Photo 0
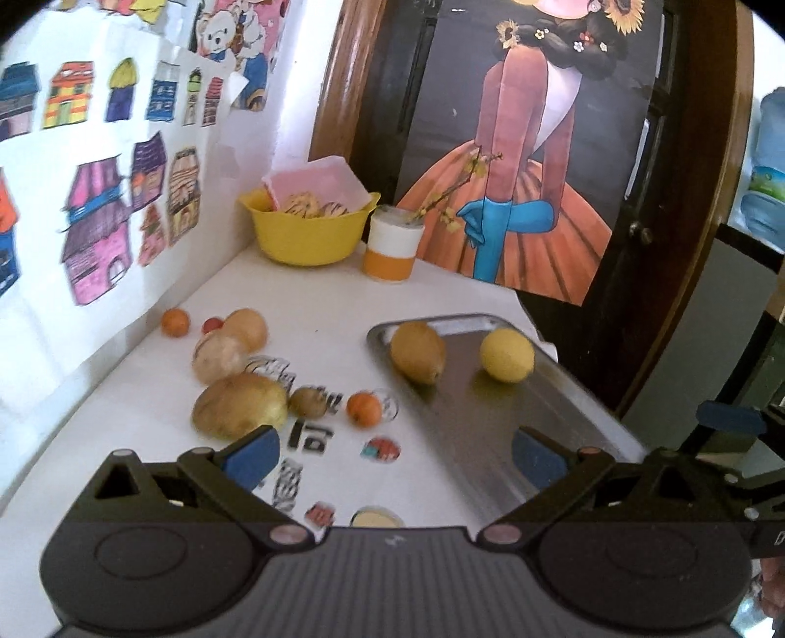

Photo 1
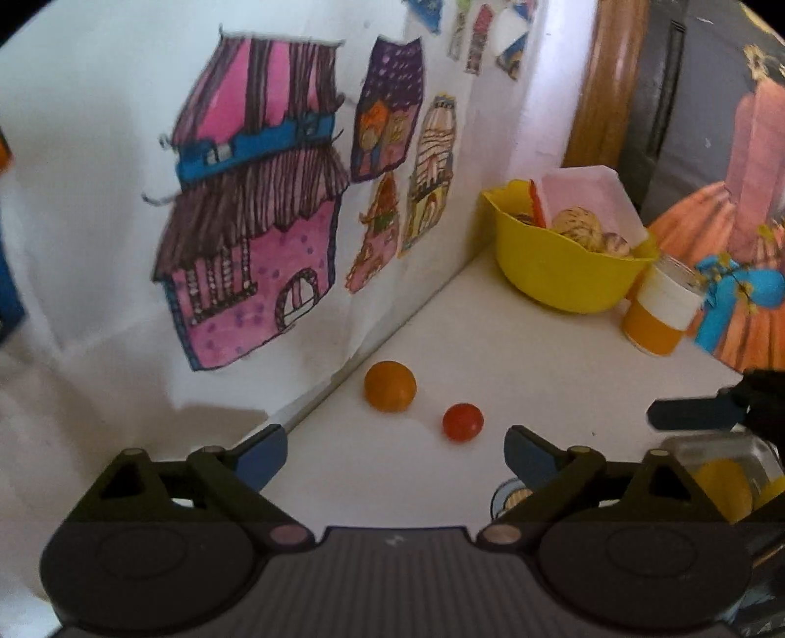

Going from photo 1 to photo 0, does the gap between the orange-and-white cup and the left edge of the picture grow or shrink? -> Shrink
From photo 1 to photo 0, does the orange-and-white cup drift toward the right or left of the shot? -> Left
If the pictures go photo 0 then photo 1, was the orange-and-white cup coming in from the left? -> Yes
